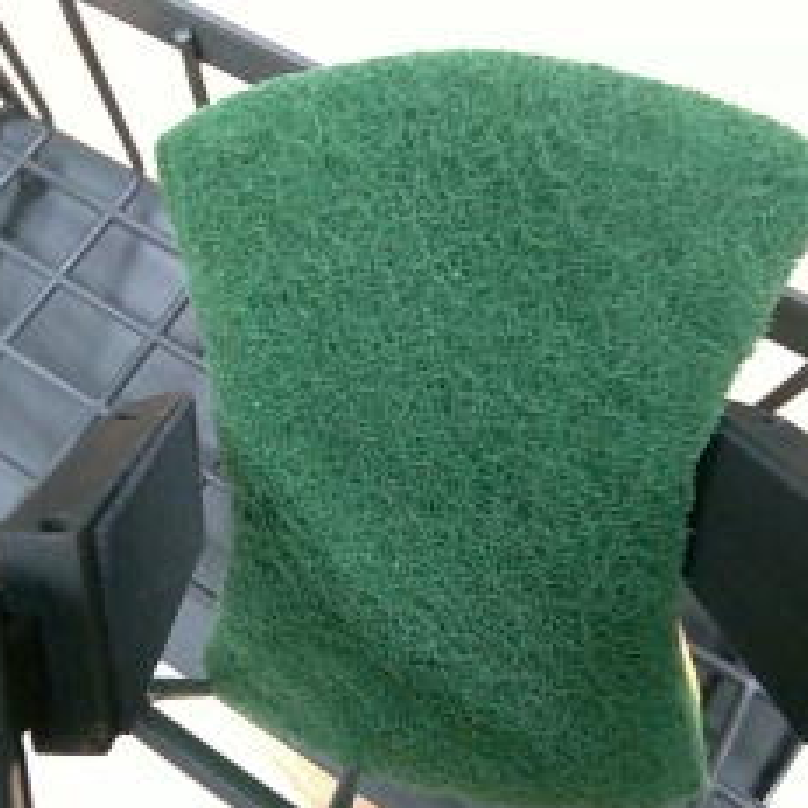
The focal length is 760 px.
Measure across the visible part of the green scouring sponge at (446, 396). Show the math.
True size ≈ 8.3 cm
Edge pixels: (359, 767), (527, 56)
Size in the image = √((527 − 359)² + (767 − 56)²) = 731 px
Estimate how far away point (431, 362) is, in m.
0.08
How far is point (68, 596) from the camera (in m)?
0.07
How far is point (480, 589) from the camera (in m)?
0.09
